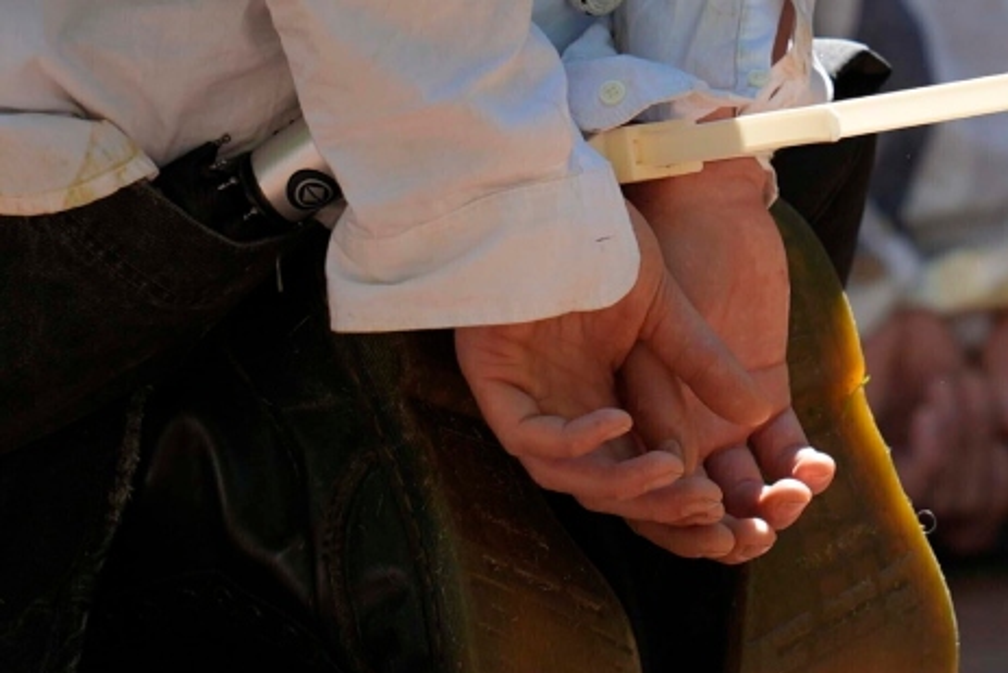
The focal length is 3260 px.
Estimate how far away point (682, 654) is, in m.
1.529
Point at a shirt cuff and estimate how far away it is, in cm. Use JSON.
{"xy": [490, 258], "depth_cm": 131.4}
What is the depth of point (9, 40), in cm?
135.0
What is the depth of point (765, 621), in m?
1.477
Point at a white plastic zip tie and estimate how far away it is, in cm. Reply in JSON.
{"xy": [871, 114], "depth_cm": 136.5}
